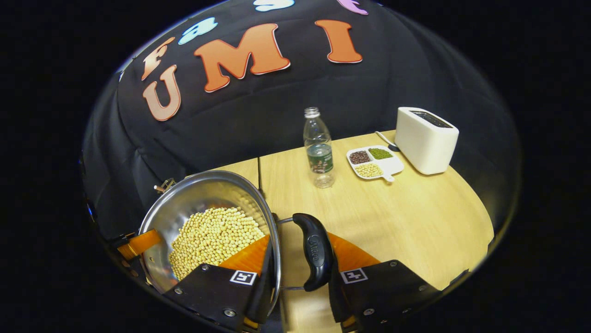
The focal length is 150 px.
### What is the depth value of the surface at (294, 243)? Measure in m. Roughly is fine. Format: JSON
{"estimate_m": 0.26}

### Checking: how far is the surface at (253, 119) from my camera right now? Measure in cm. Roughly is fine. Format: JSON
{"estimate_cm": 57}

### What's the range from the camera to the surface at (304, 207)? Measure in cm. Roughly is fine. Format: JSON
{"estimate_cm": 36}

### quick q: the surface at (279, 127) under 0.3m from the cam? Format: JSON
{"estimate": false}

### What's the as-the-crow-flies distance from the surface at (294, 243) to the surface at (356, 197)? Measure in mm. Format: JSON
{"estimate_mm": 191}

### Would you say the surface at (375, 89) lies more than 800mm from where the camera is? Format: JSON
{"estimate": false}

